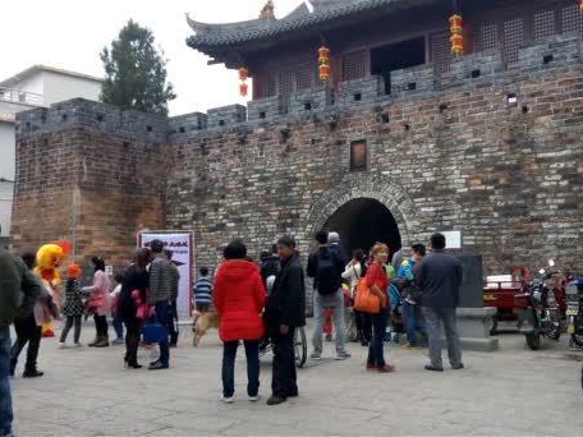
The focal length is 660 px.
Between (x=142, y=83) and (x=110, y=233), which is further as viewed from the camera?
(x=142, y=83)

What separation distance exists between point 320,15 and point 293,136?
317 cm

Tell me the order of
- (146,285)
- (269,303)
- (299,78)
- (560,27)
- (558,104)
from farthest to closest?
(299,78)
(560,27)
(558,104)
(146,285)
(269,303)

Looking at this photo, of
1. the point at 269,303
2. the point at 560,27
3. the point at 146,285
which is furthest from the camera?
the point at 560,27

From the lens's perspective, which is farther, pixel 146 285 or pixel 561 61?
pixel 561 61

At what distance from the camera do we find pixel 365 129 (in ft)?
41.9

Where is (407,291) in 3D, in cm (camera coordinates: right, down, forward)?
(149, 95, 840)

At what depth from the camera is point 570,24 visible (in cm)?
1286

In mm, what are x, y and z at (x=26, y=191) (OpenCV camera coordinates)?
(-6013, -624, 15346)

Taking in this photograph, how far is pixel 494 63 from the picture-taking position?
1129 centimetres

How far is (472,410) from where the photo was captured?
459 centimetres

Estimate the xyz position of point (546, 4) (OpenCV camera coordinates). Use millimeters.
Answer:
(5178, -4352, 13111)

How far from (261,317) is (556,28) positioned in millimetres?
10562

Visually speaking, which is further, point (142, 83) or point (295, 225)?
point (142, 83)

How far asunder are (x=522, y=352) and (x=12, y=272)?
5.76 meters

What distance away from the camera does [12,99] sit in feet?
95.1

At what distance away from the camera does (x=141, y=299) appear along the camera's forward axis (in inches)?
276

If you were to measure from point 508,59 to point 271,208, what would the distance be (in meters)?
5.75

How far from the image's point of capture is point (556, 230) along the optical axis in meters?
10.4

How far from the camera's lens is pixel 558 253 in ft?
33.8

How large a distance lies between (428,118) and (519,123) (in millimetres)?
1706

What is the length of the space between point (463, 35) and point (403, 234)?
4925mm

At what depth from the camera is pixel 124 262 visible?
14850 mm
